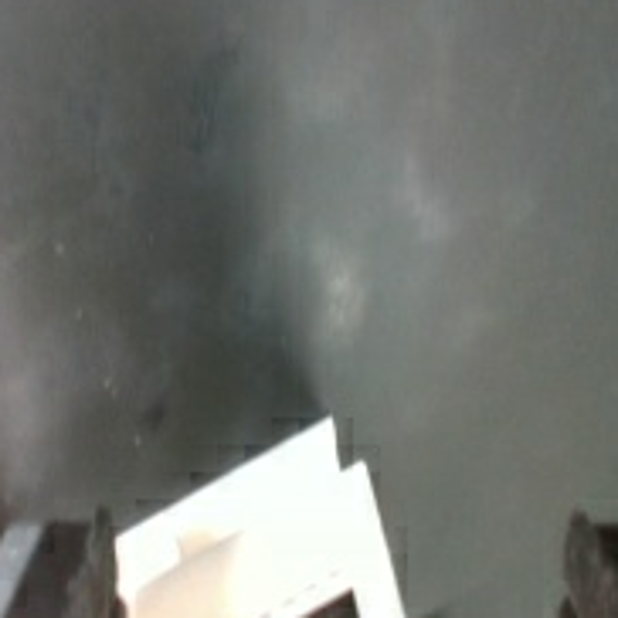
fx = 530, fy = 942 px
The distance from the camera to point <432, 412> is 19.3 centimetres.
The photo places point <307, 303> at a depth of 16.4 centimetres.
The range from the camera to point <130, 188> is 13.8 centimetres.
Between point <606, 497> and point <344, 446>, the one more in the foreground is point <344, 446>.
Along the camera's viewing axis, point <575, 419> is 21.4 centimetres out.
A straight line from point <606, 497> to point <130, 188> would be 21.1 centimetres long.
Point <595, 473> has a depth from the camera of 22.9 centimetres.
